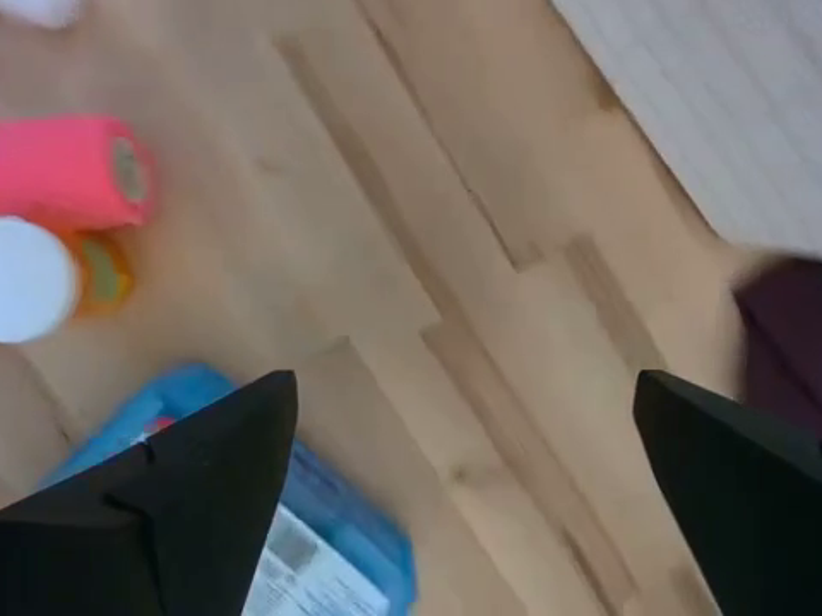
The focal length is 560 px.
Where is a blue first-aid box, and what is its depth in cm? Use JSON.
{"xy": [322, 498], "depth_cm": 24.3}
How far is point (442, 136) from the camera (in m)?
0.270
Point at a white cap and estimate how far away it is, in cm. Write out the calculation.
Position in the image: (7, 271)
Edge pixels: (5, 218), (5, 341)
Span in the image = 341 - 218 = 123 px
True span ≈ 4.4 cm
Depth = focal length * true span / span in the image = 560 * 4.4 / 123 = 20.0 cm
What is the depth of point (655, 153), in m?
0.280
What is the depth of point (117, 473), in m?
0.064
